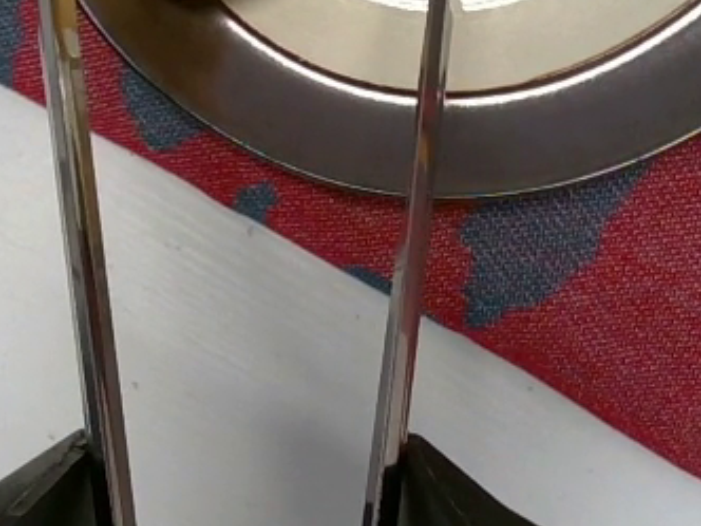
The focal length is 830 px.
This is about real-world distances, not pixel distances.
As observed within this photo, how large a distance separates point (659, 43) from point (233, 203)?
0.118 m

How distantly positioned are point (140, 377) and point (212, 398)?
25mm

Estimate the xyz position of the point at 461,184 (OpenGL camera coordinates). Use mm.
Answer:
(27, 19, -213)

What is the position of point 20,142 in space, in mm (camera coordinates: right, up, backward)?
(-102, 37, -253)

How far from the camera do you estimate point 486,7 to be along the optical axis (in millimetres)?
216

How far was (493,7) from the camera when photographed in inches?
8.50

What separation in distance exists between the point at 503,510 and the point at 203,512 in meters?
0.184

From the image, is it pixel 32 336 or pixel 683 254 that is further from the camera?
pixel 32 336

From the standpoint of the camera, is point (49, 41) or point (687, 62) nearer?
point (687, 62)

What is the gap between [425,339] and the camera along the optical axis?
0.247 meters

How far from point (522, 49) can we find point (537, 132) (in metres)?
0.023

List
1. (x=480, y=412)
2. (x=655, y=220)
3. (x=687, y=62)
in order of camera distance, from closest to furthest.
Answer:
1. (x=687, y=62)
2. (x=655, y=220)
3. (x=480, y=412)

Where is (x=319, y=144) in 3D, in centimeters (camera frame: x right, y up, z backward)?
(-0.8, 3.0, -21.9)

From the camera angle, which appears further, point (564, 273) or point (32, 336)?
point (32, 336)

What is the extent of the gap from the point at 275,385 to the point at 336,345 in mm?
24

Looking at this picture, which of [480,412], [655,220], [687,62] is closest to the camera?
[687,62]

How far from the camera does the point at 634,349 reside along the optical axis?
0.768 feet

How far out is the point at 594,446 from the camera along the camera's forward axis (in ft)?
0.810

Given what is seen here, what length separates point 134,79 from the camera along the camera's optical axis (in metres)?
0.234

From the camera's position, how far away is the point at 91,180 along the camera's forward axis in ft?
0.824

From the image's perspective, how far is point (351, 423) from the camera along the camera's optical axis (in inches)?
10.07

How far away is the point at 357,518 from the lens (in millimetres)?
262

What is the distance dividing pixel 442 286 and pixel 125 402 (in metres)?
0.110
